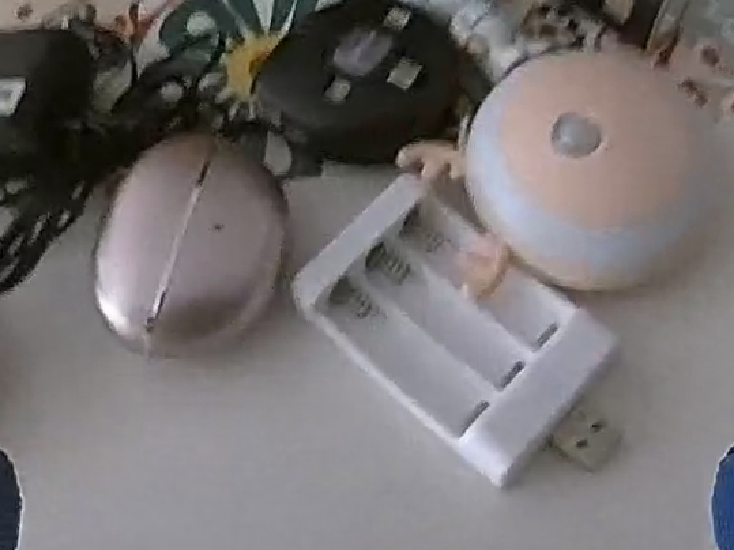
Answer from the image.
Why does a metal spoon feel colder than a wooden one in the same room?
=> Metal conducts heat away from your hand faster than wood does.
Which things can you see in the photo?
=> There is a shiny oval case, a white battery charger with a USB plug, a round peach and white object, a dark object with pale squares, and some black cables.
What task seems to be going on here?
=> Sorting or picking up small gadgets
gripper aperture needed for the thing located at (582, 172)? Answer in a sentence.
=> A gripper closing on the thing located at (582, 172) needs an opening of about 6.8 cm.
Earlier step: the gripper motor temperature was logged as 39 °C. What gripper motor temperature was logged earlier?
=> 39 °C
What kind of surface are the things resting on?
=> They are on a plain, pale surface with a colourful patterned area at the back.
